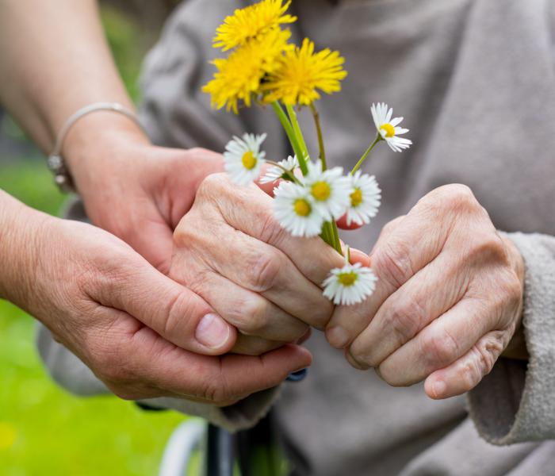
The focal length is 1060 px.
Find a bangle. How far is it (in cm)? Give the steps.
Pixel: (72, 119)
Edges: (52, 172), (113, 102)
Apparent size = √((113 - 52)² + (172 - 102)²) = 93 px
Real size ≈ 5.5 cm
Depth = focal length × real size / apparent size = 1060 × 5.5 / 93 = 62.7 cm
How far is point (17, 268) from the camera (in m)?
0.509
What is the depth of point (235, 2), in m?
0.658
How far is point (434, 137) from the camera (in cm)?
62.1
